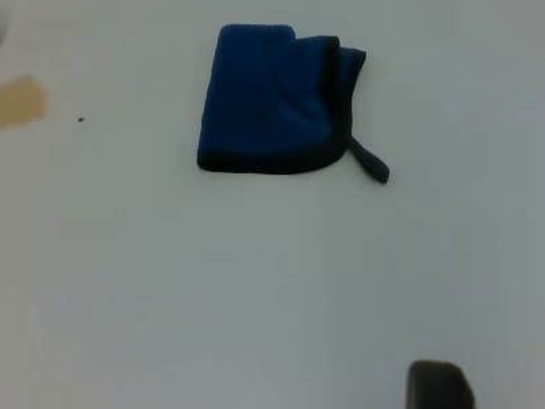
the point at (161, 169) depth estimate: 56.4 centimeters
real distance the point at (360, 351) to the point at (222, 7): 30.1 centimeters
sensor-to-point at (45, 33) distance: 63.6 centimeters
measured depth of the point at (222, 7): 64.3 centimeters
